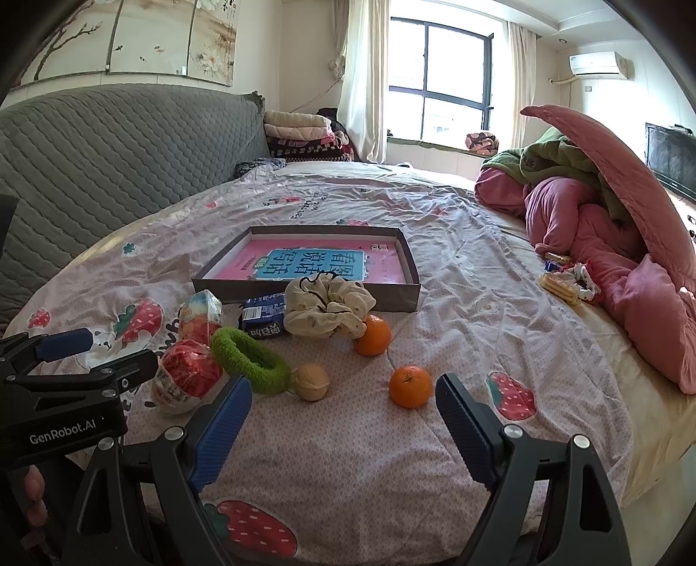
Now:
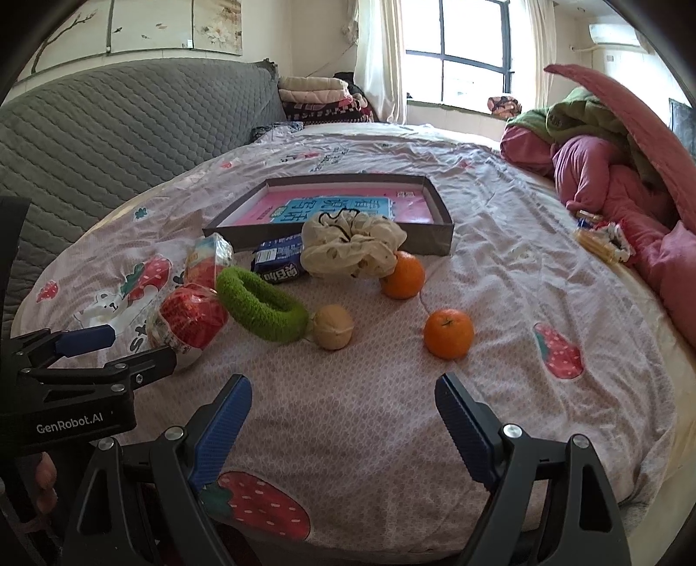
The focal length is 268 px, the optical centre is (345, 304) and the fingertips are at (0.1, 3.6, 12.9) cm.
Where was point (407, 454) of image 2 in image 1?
[374, 486]
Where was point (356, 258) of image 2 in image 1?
[331, 326]
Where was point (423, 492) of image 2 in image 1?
[389, 516]
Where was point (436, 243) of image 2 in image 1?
[404, 301]
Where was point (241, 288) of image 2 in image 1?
[235, 350]
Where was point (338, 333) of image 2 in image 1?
[316, 389]
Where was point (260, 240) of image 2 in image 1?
[246, 295]
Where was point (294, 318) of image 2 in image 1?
[279, 375]
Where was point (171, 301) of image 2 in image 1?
[173, 357]
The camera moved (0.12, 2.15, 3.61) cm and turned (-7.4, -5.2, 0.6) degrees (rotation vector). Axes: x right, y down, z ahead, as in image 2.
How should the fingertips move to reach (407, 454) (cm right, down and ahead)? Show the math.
Same point in image 1: (374, 486)
Lens distortion: too large to triangulate
Depth by eye ≈ 13.1 cm
Right of the camera ≈ 3.5 cm
Down from the camera ≈ 8.4 cm
From the fingertips = (right, down, depth) − fingertips = (3.5, 8.4, 13.1) − (0.1, 3.6, 12.9) = (3.4, 4.8, 0.2) cm
Between the fingers? no
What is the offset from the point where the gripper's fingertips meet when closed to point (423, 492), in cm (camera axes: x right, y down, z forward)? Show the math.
Same point in image 1: (389, 516)
Lens distortion: too large to triangulate
Depth by eye ≈ 11.8 cm
Right of the camera ≈ 4.3 cm
Down from the camera ≈ 10.5 cm
From the fingertips = (right, down, depth) − fingertips = (4.3, 10.5, 11.8) − (0.1, 3.6, 12.9) = (4.2, 6.9, -1.1) cm
Between the fingers? no
